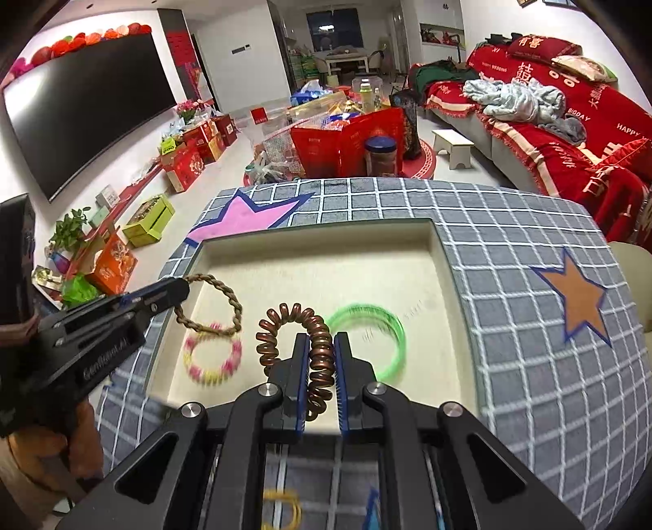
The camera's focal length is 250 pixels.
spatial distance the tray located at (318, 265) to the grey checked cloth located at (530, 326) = 0.246 meters
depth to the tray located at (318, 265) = 0.282 meters
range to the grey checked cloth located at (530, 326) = 0.185 meters
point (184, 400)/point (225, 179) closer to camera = point (184, 400)
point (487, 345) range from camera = 0.189 meters
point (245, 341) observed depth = 0.236 meters
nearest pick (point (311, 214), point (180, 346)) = point (180, 346)
